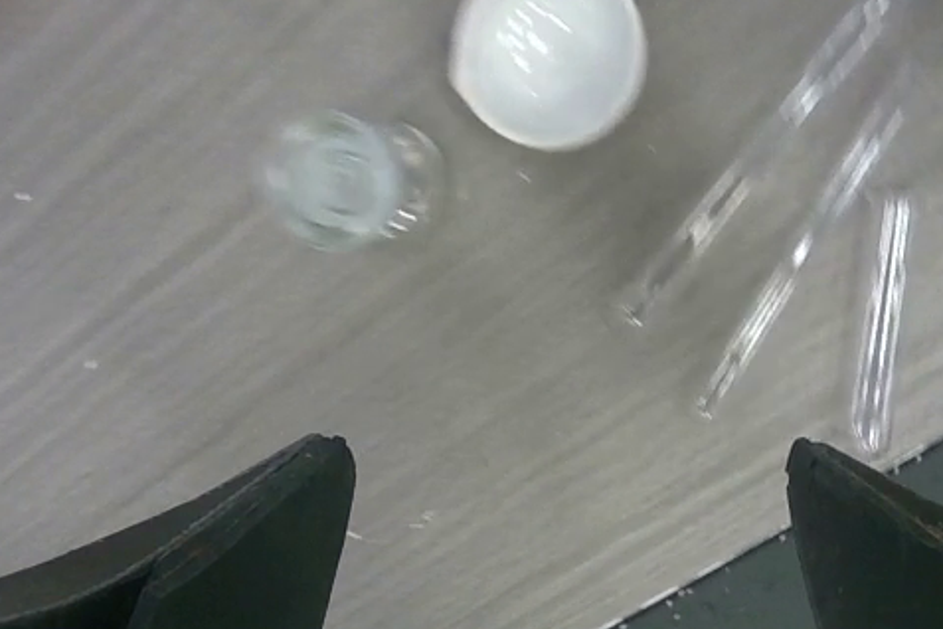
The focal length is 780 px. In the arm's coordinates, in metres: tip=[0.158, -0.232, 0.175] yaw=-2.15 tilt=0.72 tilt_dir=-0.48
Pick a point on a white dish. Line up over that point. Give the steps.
White dish: at (550, 52)
Going straight down, the gripper lands at: (607, 344)
Error right in the picture ≈ -0.020 m
Error up in the picture ≈ 0.107 m
Picture right, in the arm's axes = (cos(yaw), sin(yaw)) = (cos(-2.15), sin(-2.15)) = (-0.547, -0.837)
Picture up, in the arm's axes = (-sin(yaw), cos(yaw)) = (0.837, -0.547)
Move = error right × picture right + error up × picture up = -0.020 × (-0.547, -0.837) + 0.107 × (0.837, -0.547) = (0.100, -0.042) m
Target = tip + move = (0.158, -0.232) + (0.100, -0.042) = (0.258, -0.274) m
Length of the move = √(0.100² + (-0.042)²) = 0.108 m
Lined up already (within 0.02 m)? 0.108 ≥ 0.02, so no
